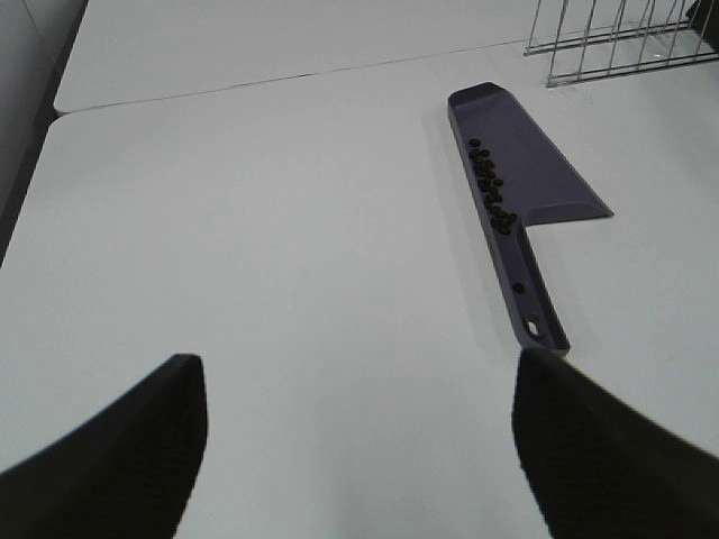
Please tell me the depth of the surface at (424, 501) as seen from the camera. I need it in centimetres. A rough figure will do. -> 33 centimetres
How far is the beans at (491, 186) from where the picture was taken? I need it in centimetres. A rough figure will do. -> 50 centimetres
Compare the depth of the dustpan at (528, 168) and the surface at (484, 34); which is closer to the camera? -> the dustpan at (528, 168)
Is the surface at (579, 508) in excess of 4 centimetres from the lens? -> yes
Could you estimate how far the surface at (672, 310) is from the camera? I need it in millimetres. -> 406 millimetres
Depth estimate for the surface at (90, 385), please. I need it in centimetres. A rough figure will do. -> 40 centimetres
